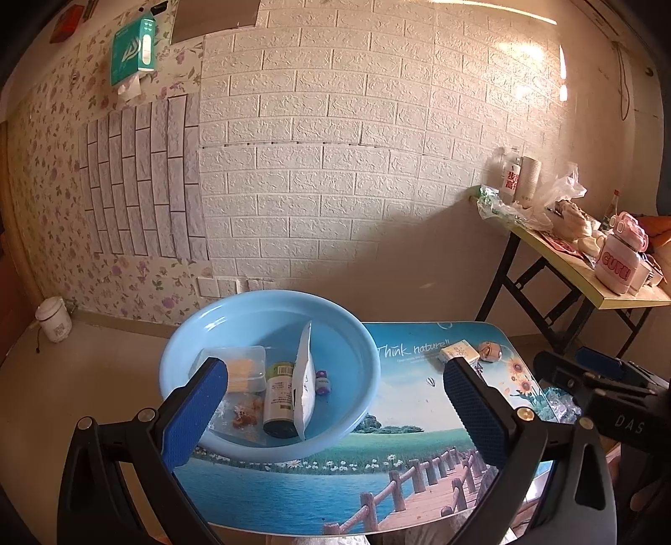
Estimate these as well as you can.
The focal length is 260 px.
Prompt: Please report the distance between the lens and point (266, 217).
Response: around 78.3 centimeters

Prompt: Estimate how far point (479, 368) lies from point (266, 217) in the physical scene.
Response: around 71.5 centimeters

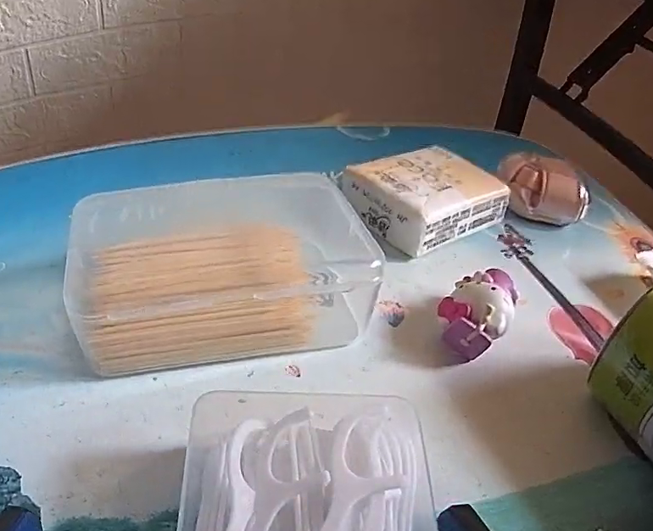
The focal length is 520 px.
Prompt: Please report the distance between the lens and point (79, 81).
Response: around 60.2 centimeters

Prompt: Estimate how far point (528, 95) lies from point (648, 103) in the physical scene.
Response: around 32.8 centimeters

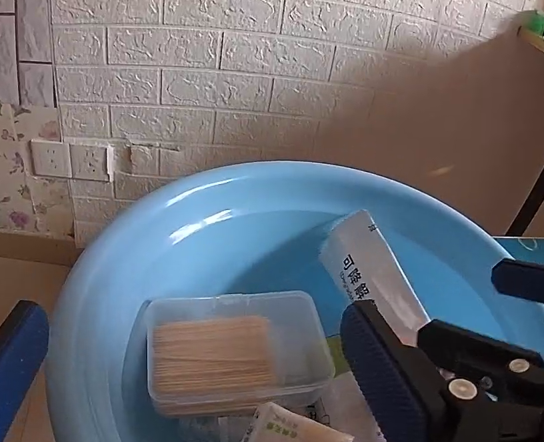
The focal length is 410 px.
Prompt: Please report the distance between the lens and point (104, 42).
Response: around 60.8 centimeters

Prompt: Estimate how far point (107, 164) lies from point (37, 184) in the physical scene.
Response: around 18.2 centimeters

